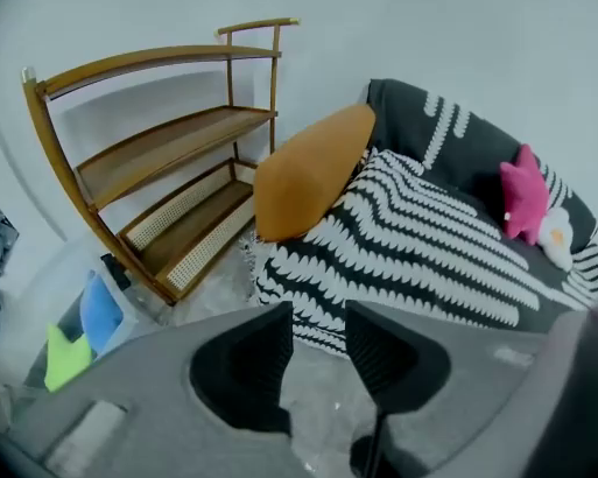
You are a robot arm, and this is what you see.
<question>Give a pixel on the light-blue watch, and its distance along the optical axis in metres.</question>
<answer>I can't see the light-blue watch here.</answer>
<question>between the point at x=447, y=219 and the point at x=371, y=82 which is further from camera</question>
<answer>The point at x=371, y=82</answer>
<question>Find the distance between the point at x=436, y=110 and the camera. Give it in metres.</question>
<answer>About 0.406m</answer>
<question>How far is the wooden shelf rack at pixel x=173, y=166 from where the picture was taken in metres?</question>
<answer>About 0.398m</answer>
